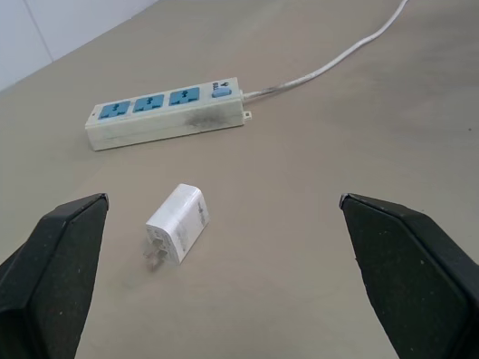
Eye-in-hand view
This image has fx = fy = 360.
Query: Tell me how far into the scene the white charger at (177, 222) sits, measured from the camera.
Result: Around 238mm.
